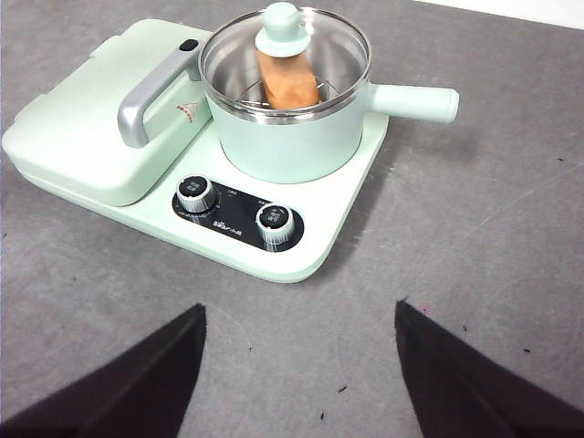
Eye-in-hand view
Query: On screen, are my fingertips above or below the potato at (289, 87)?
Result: Below.
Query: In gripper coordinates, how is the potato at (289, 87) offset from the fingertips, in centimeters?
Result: Left 0.9 centimeters, up 4.7 centimeters, forward 29.3 centimeters.
